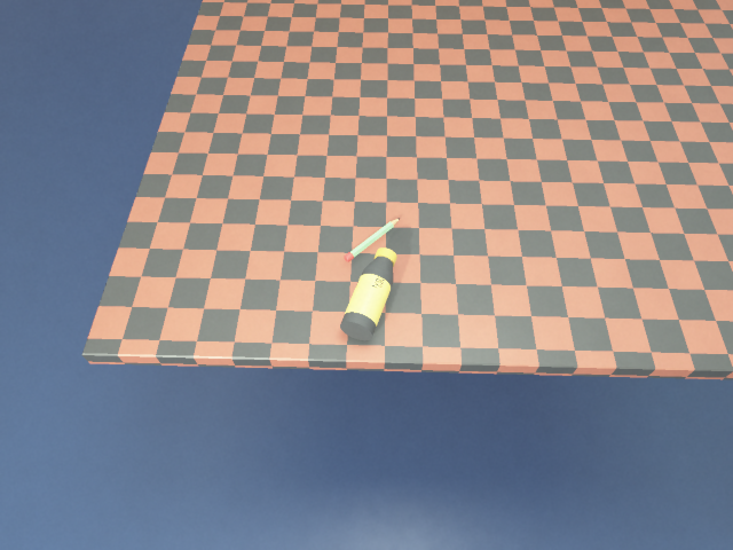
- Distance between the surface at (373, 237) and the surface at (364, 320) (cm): 16.0
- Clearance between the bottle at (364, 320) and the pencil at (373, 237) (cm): 2.7
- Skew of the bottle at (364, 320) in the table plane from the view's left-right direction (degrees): 71
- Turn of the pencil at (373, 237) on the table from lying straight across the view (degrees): 44
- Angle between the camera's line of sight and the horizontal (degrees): 56
